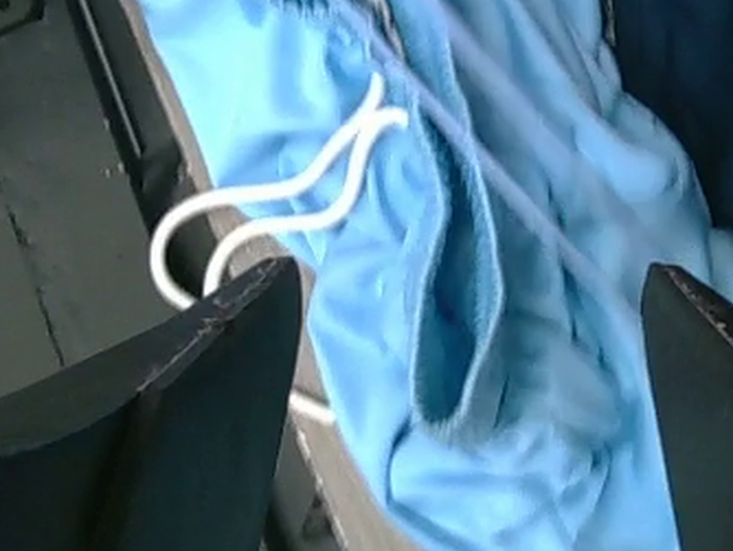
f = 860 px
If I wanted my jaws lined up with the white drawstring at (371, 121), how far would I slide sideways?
Best guess: 4.2 centimetres to the left.
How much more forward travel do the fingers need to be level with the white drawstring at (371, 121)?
15.1 centimetres.
